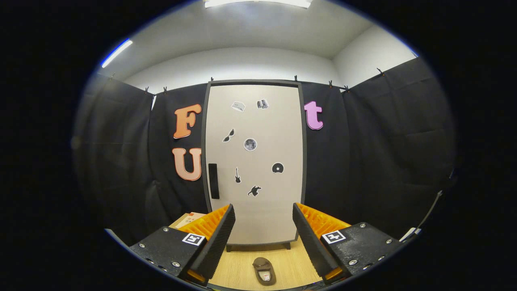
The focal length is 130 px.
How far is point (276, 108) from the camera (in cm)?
44.8
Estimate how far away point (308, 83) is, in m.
1.073
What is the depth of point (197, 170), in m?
0.980
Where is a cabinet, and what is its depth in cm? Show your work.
Location: (254, 161)
Opposite edges: (202, 163), (306, 163)
Apparent size = 306 - 202 = 104 px
Actual size ≈ 36.5 cm
Distance from the camera = focal length · actual size / apparent size = 130 · 36.5 / 104 = 45.6 cm
